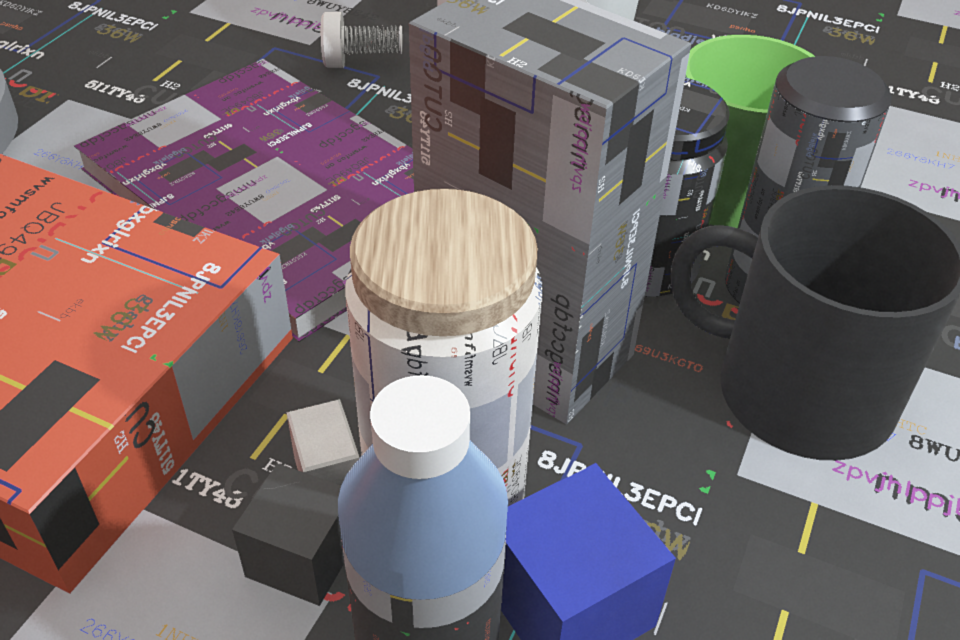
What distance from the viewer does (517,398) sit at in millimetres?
380

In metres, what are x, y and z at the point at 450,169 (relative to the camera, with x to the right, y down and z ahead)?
(-0.013, -0.066, 0.444)

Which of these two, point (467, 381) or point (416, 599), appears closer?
point (416, 599)

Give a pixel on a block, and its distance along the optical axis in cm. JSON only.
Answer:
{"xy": [322, 441], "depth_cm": 44.1}

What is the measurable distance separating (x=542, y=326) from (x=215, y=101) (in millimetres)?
314

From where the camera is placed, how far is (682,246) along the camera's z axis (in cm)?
49.0

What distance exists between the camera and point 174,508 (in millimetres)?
458

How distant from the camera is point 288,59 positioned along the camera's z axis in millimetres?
732

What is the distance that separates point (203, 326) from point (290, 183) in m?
0.167

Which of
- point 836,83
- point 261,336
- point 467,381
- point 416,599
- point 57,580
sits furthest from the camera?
point 261,336

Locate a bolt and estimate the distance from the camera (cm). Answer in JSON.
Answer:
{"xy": [353, 39], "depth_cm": 70.8}

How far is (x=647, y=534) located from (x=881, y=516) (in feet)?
0.452

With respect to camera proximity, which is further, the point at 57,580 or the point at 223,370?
the point at 223,370

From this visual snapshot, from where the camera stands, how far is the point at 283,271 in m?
0.545

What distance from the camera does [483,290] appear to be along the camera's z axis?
13.36 inches

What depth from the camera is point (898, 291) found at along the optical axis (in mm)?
495

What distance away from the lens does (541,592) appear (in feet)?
1.227

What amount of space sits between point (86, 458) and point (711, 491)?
27.3 cm

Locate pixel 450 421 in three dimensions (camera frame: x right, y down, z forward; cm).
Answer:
(-0.9, 3.0, 30.5)
